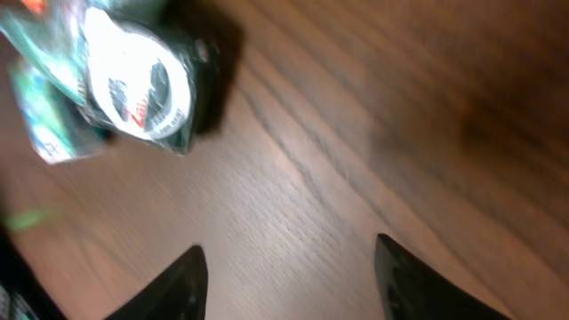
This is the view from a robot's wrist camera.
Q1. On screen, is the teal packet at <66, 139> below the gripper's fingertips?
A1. No.

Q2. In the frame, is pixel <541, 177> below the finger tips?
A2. No.

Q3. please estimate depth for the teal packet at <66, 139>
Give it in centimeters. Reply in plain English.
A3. About 20.6 cm.

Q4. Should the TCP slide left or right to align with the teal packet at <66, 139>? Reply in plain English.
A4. It's left for the teal packet at <66, 139>.

